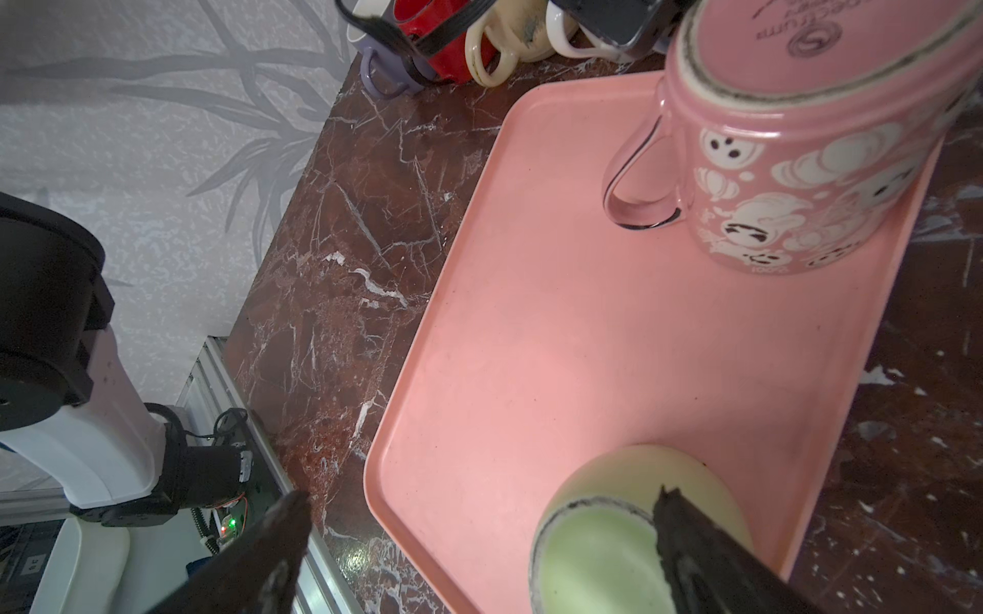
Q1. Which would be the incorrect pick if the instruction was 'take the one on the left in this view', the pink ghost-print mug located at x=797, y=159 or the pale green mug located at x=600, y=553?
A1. the pink ghost-print mug

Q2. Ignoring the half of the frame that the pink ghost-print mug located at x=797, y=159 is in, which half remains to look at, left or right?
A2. left

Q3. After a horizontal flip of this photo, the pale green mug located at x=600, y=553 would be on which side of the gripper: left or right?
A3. left

